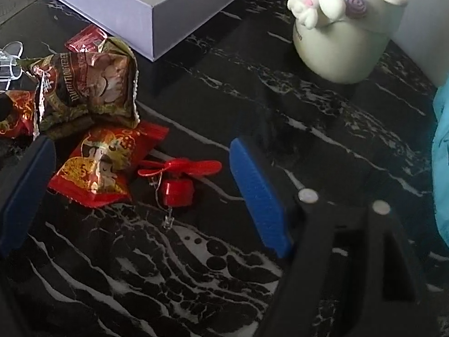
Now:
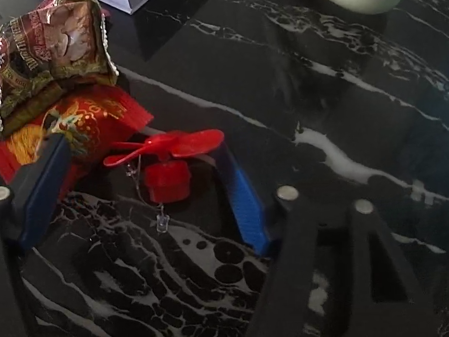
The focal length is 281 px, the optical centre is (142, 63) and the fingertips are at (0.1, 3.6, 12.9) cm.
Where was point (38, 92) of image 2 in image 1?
[74, 118]
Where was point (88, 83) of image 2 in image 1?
[113, 122]
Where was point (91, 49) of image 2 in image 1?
[122, 96]
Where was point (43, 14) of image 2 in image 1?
[89, 57]
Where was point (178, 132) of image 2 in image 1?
[185, 159]
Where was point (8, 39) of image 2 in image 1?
[57, 70]
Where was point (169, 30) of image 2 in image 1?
[182, 79]
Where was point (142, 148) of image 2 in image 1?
[165, 167]
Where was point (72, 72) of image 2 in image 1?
[104, 110]
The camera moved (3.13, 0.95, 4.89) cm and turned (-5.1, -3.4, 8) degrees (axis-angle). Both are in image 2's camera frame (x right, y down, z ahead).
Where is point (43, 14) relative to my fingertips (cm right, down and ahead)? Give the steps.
In image 1: (89, 57)
Lens distortion: too large to triangulate
Depth by eye: about 16.4 cm
Right of the camera: about -6.1 cm
Down from the camera: about -3.0 cm
Offset = (right, down, depth) - fingertips = (-6.1, -3.0, 16.4) - (0.1, 3.6, 12.9) = (-6.2, -6.6, 3.5) cm
If I closed now, would that point be between the fingertips? no
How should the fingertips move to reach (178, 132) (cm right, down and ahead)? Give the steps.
In image 1: (185, 159)
Lens distortion: too large to triangulate
Depth by eye: about 14.2 cm
Right of the camera = (x - centre x) * depth / focal length = (178 - 142) * 14.2 / 281 = 1.8 cm
Down from the camera = (y - centre y) * depth / focal length = (132 - 63) * 14.2 / 281 = 3.5 cm
Offset = (right, down, depth) - fingertips = (1.8, 3.5, 14.2) - (0.1, 3.6, 12.9) = (1.7, -0.1, 1.3) cm
If I closed now, would that point be between the fingertips? maybe
